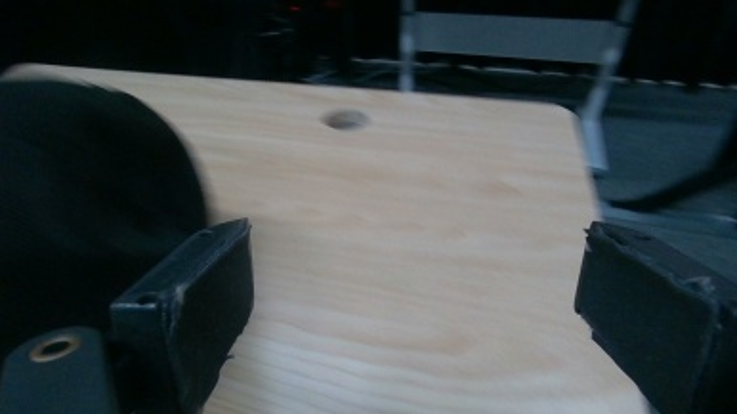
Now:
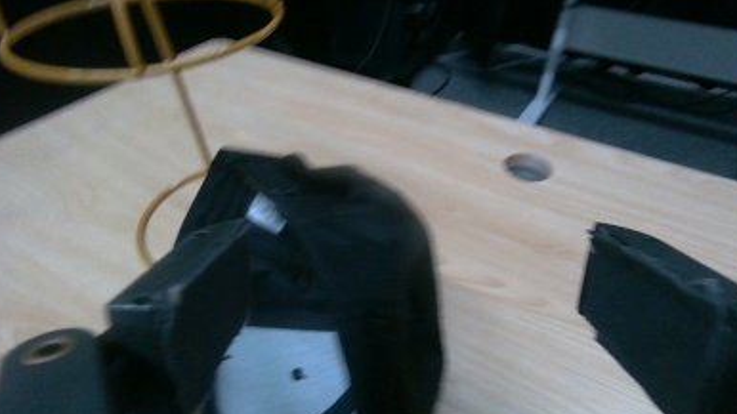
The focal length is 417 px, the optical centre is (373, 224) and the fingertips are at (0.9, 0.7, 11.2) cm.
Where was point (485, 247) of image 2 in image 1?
[304, 186]
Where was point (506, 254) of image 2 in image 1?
[324, 188]
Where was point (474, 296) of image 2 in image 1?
[292, 227]
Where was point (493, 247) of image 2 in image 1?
[311, 184]
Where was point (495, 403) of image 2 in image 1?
[312, 307]
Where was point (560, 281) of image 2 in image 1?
[375, 199]
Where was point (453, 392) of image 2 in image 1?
[271, 306]
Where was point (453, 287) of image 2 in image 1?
[271, 223]
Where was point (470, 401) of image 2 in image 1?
[288, 312]
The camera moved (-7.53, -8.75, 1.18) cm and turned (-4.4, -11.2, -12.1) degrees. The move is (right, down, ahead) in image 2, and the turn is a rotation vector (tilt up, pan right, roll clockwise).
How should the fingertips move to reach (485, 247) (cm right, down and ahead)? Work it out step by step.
Match in image 1: (304, 186)
Lens distortion: small
With the camera's turn undone = (304, 186) rotated by (4.4, 11.2, 12.1) degrees = (398, 149)
Shift in y = 149 - 247 = -98 px
Pixels from centre = 149 - 224 = -75 px
Depth = (focal length · move down - pixels from centre · move ahead) / shift = (417 · (-8.75) - (-75) · 1.18) / (-98) = (-3648.75 - (-88.5)) / (-98) = -3560.25 / (-98) = 36.3 cm
Right of the camera = (x - centre x) · depth / focal length = (485 - 373) · 36.3 / 417 = 9.7 cm
Down from the camera = (y - centre y) · depth / focal length = (247 - 224) · 36.3 / 417 = 2.0 cm
Offset = (right, down, depth) - fingertips = (9.7, 2.0, 36.3) - (0.9, 0.7, 11.2) = (8.8, 1.3, 25.1) cm
Is that point where the fingertips would close? no
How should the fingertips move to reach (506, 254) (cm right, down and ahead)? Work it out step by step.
Match in image 1: (324, 188)
Lens distortion: small
With the camera's turn undone = (324, 188) rotated by (4.4, 11.2, 12.1) degrees = (417, 155)
Shift in y = 155 - 254 = -99 px
Pixels from centre = 155 - 224 = -69 px
Depth = (focal length · move down - pixels from centre · move ahead) / shift = (417 · (-8.75) - (-69) · 1.18) / (-99) = (-3648.75 - (-81.42)) / (-99) = -3567.33 / (-99) = 36.0 cm
Right of the camera = (x - centre x) · depth / focal length = (506 - 373) · 36.0 / 417 = 11.5 cm
Down from the camera = (y - centre y) · depth / focal length = (254 - 224) · 36.0 / 417 = 2.6 cm
Offset = (right, down, depth) - fingertips = (11.5, 2.6, 36.0) - (0.9, 0.7, 11.2) = (10.6, 1.9, 24.8) cm
Is that point where the fingertips would close? no
